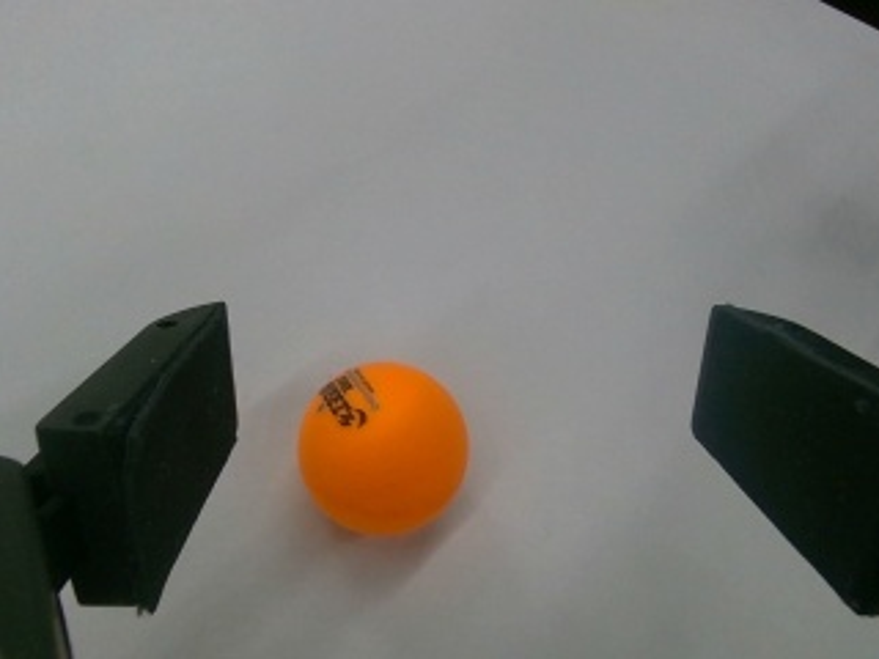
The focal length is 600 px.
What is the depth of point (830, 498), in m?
0.076
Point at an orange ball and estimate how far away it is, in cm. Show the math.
Position in the image: (380, 446)
Opposite edges: (383, 363), (383, 536)
Size in pixels = 536 − 363 = 173 px
Physical size ≈ 3.9 cm
Depth = focal length × physical size ÷ size in pixels = 600 × 3.9 ÷ 173 = 13.5 cm
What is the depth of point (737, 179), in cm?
25.7
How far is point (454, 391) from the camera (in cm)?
17.8
